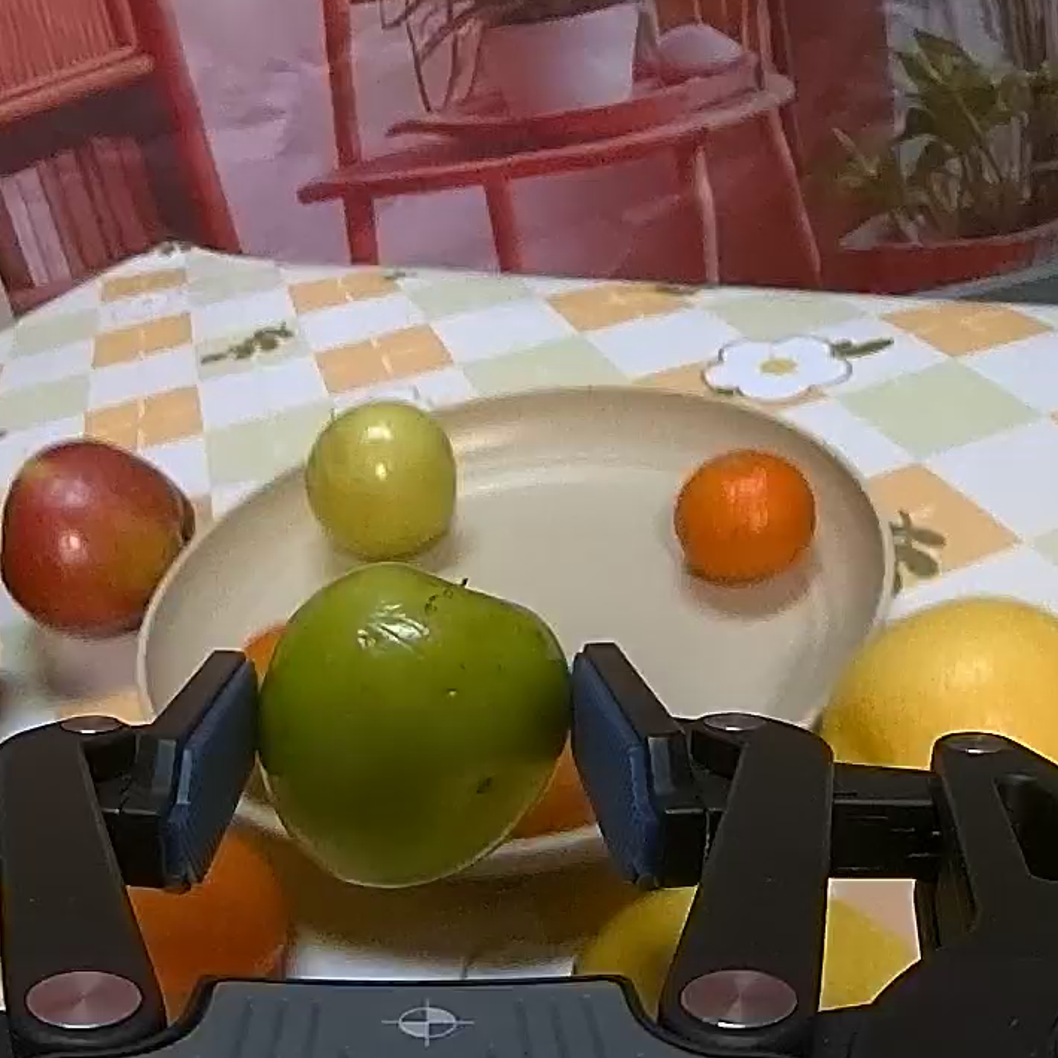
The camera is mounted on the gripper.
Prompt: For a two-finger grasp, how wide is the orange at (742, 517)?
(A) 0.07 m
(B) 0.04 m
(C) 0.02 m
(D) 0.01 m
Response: (B)

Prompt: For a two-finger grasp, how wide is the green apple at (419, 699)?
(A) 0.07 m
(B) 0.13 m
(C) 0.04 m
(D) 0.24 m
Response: (C)

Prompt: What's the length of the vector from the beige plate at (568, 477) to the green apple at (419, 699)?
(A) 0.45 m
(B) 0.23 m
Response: (B)

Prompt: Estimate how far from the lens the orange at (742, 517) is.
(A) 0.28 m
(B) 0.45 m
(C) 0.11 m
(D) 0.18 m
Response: (A)

